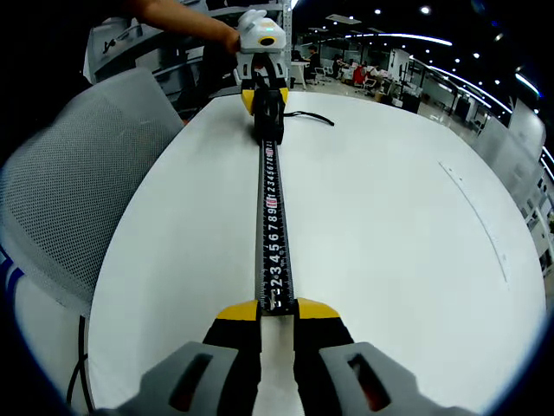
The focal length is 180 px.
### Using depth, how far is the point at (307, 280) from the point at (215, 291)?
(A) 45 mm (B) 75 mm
B

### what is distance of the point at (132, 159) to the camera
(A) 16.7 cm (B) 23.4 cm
B

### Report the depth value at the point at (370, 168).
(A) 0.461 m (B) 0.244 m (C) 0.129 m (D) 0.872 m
B

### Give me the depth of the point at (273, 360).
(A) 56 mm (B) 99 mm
B

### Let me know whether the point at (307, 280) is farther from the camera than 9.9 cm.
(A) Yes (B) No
A

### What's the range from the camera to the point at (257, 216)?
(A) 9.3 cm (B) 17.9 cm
B

